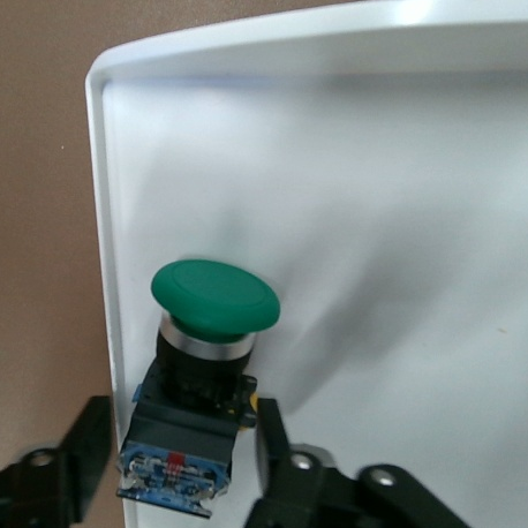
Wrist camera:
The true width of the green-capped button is 1 inch.
